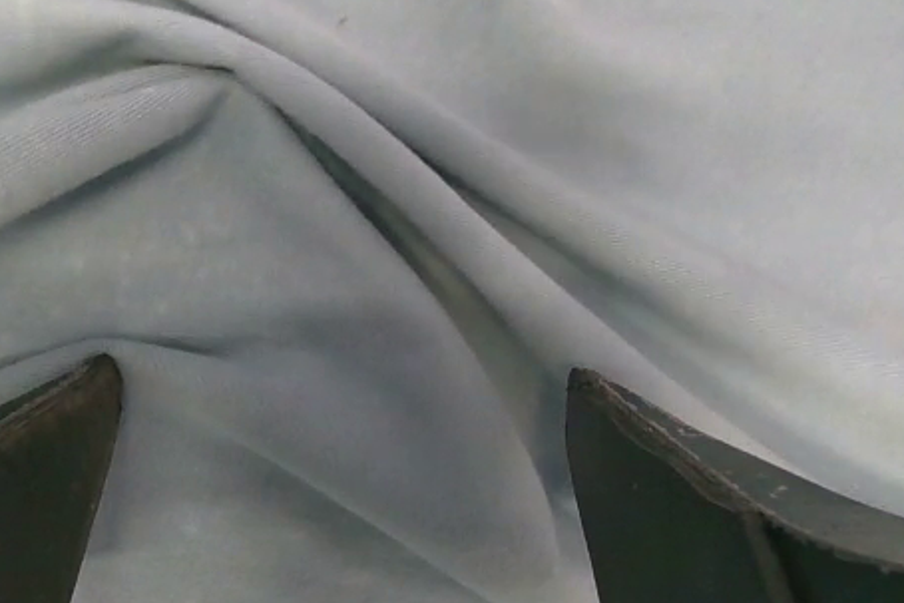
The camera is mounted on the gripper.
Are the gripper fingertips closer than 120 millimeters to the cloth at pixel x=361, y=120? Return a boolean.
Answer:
true
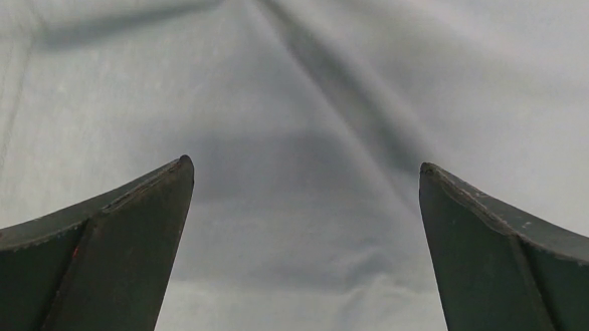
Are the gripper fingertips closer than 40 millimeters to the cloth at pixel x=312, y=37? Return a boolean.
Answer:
false
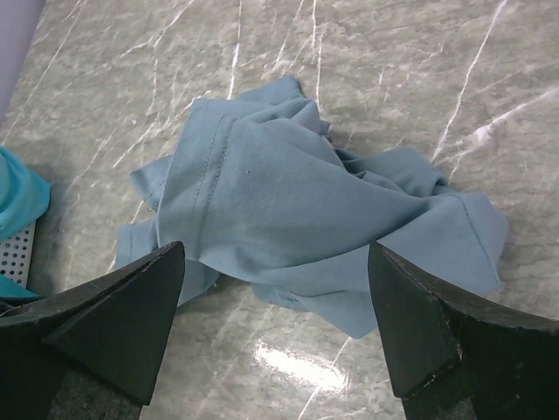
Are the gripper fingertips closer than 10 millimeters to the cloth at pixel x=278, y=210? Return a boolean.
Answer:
false
